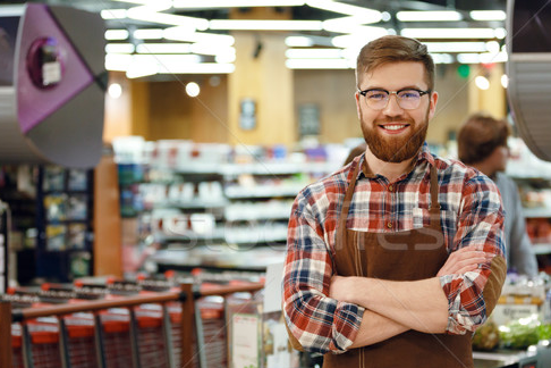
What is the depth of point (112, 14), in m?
10.781
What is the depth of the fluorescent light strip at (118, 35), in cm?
1277.0
